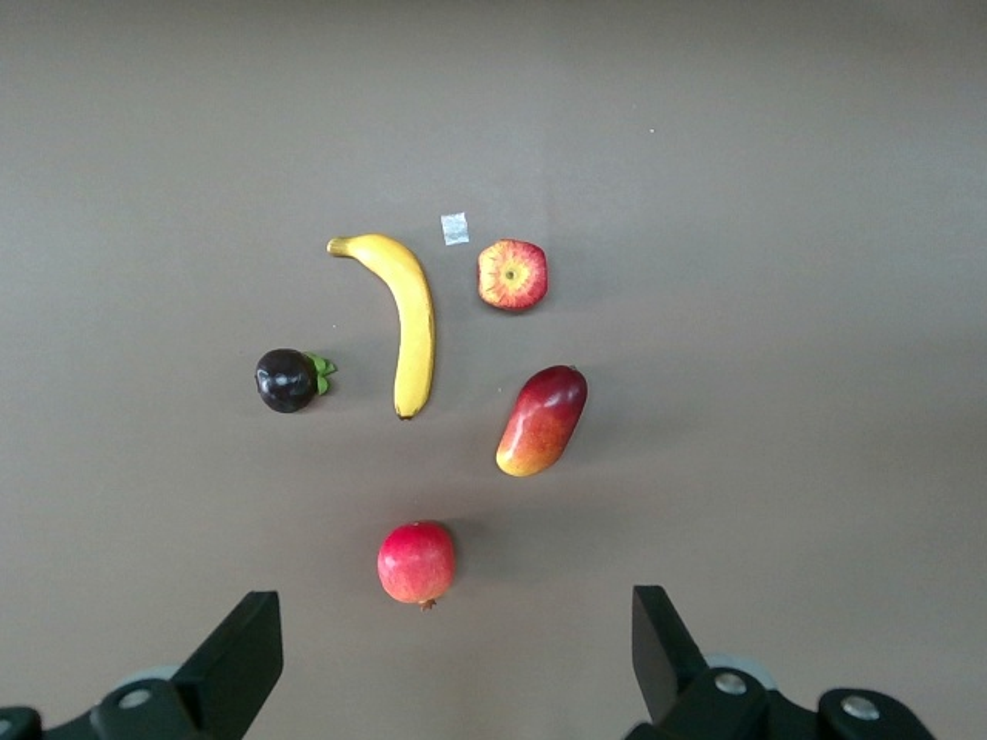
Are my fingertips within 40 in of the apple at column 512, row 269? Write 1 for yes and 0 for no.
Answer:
1
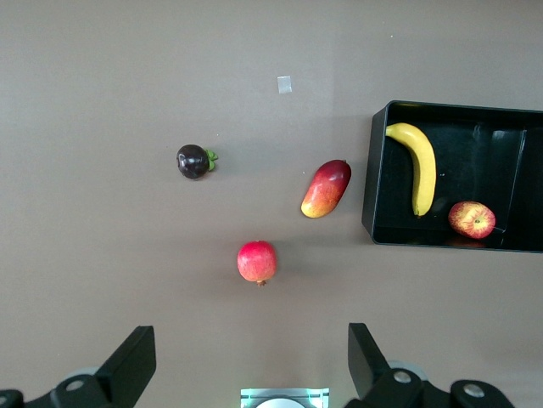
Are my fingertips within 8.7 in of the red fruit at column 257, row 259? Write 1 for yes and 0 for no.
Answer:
0
